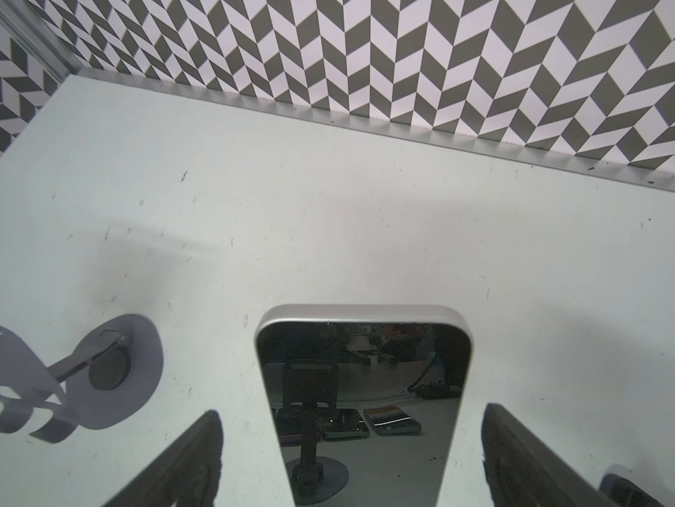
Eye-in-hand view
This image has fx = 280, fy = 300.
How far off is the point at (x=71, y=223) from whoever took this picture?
~11.7 inches.
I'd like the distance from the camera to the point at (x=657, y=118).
~10.4 inches.
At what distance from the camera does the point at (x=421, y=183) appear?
~12.0 inches.
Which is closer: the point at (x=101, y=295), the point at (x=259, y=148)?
The point at (x=101, y=295).
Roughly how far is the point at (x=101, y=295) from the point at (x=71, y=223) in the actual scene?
~3.8 inches.
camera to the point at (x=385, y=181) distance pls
~12.1 inches.
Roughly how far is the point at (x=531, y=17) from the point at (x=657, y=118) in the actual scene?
~5.9 inches.
